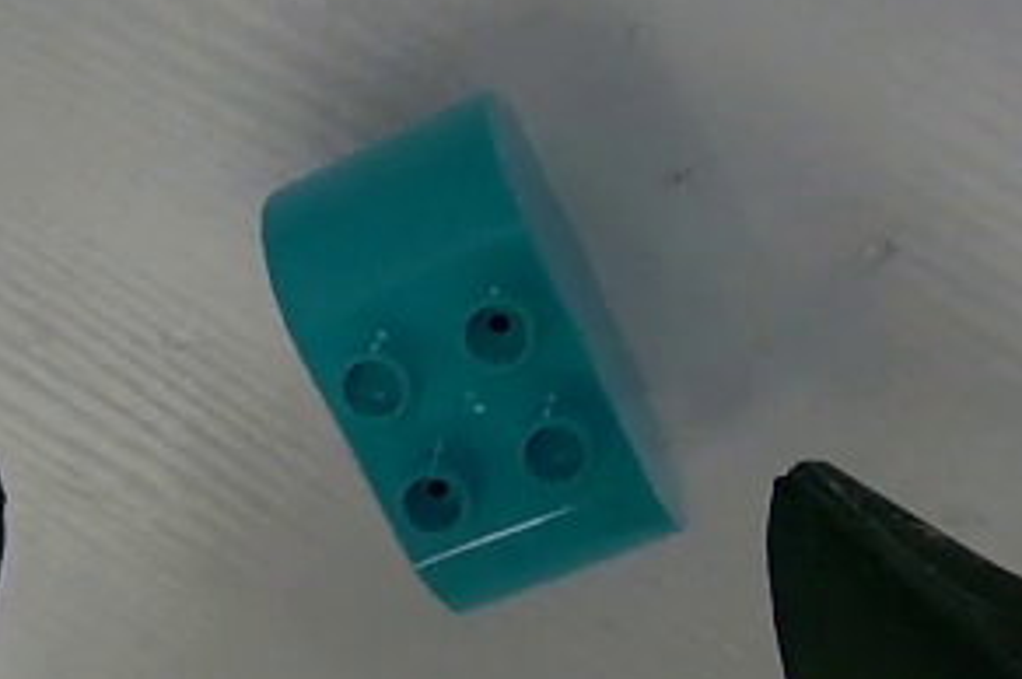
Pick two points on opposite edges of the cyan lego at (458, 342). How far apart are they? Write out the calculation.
Actual size: about 5.8 cm
Edge pixels: (368, 147), (566, 573)
Apparent size = sqrt((566 - 368)^2 + (573 - 147)^2) = 470 px
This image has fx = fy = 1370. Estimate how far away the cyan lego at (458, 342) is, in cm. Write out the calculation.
Distance = focal length * actual size / apparent size = 1370 * 5.8 / 470 = 16.9 cm
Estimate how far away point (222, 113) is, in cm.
19.4
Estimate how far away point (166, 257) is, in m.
0.20
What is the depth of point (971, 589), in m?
0.10
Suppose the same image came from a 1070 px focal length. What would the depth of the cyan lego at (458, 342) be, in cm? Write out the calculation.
Distance = focal length * actual size / apparent size = 1070 * 5.8 / 470 = 13.2 cm
